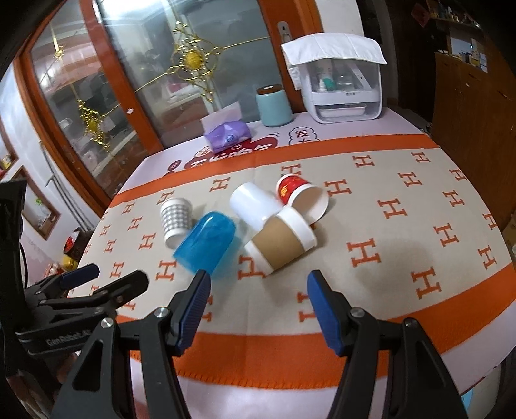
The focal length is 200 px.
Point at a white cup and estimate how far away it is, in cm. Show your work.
Position in the image: (255, 205)
Edges: (241, 218), (265, 191)
Size in pixels = √((265 − 241)² + (218 − 191)²) = 36 px
Actual size ≈ 6.1 cm
Depth = focal length × actual size ÷ size in pixels = 200 × 6.1 ÷ 36 = 33.9 cm
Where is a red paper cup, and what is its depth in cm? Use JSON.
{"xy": [307, 198], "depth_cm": 30.2}
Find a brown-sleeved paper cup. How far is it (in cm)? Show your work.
Position in the image: (285, 236)
Edges: (253, 258), (306, 222)
Size in pixels = √((306 − 253)² + (258 − 222)²) = 64 px
Actual size ≈ 8.3 cm
Depth = focal length × actual size ÷ size in pixels = 200 × 8.3 ÷ 64 = 25.9 cm
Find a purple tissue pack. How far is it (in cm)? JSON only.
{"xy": [228, 134], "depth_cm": 56.4}
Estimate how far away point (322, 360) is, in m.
0.187
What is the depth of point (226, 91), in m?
0.645
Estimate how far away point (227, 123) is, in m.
0.563
